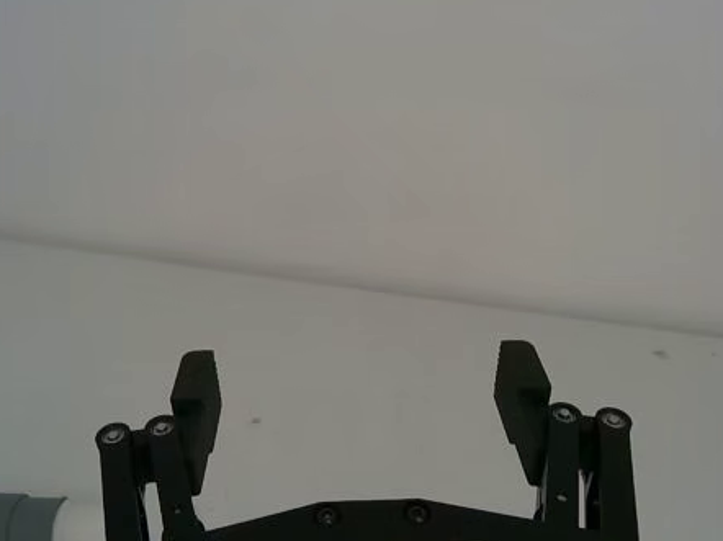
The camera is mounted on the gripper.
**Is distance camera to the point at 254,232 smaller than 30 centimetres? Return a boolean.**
false

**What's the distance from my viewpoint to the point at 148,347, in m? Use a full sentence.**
The point at 148,347 lies at roughly 0.381 metres from the camera.

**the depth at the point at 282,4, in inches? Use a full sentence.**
Measured from the camera, the point at 282,4 is 14.7 inches away.

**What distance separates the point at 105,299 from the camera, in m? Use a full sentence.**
The camera sees the point at 105,299 at a depth of 0.419 metres.

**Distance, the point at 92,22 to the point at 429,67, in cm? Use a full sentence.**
The real-world distance between the point at 92,22 and the point at 429,67 is approximately 21.3 centimetres.

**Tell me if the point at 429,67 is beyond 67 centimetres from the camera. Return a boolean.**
false

